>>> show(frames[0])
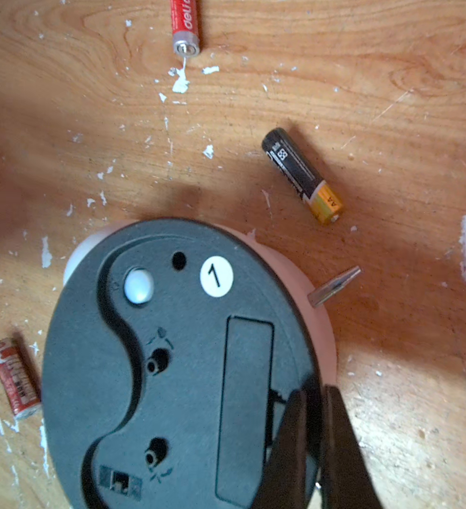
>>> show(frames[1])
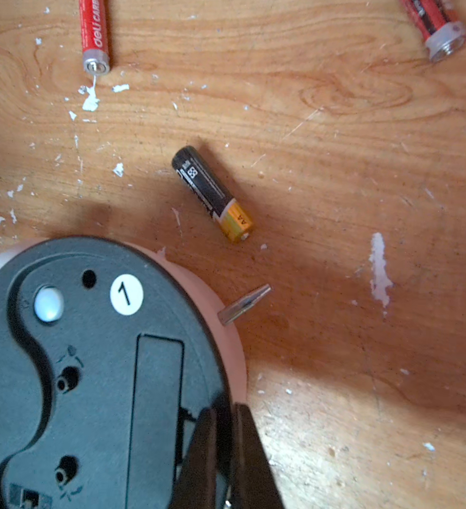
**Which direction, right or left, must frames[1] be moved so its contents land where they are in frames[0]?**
right

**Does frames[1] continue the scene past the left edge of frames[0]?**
no

